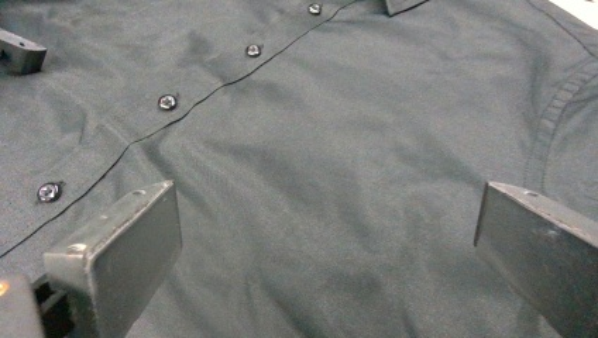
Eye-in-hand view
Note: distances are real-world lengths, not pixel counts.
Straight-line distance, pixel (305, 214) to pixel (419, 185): 0.059 meters.
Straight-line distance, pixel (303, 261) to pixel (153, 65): 0.160 meters.
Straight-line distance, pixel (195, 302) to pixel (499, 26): 0.260 meters.
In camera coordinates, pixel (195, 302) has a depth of 0.125 meters.
